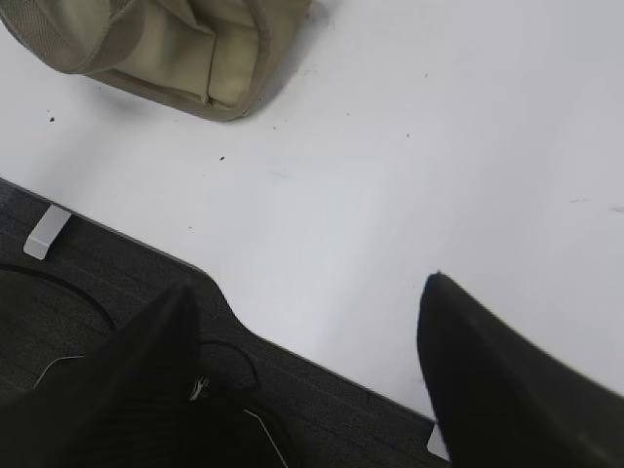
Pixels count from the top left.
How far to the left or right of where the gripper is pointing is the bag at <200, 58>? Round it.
Left 7 cm
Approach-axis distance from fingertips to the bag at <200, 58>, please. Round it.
25 cm
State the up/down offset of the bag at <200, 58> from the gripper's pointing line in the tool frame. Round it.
Up 4 cm
